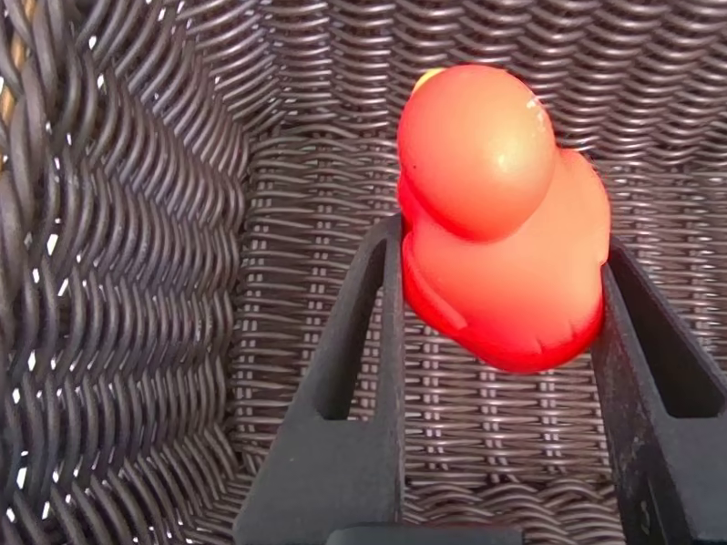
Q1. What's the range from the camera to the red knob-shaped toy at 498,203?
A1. 0.093 meters

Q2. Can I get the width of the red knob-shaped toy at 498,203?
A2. 0.037 meters

